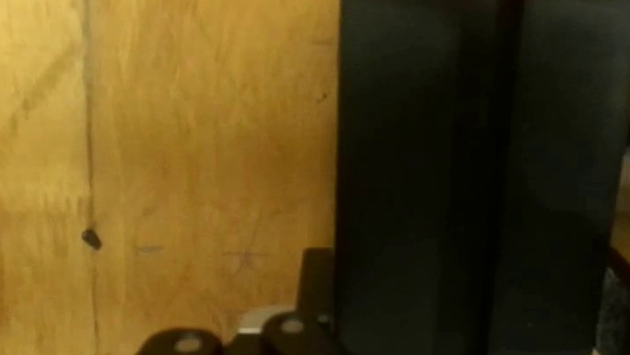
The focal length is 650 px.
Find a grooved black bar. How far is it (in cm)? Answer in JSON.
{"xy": [582, 27], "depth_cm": 12.5}
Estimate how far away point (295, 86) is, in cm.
15.9
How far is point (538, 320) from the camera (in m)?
0.147
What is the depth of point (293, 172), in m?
0.165
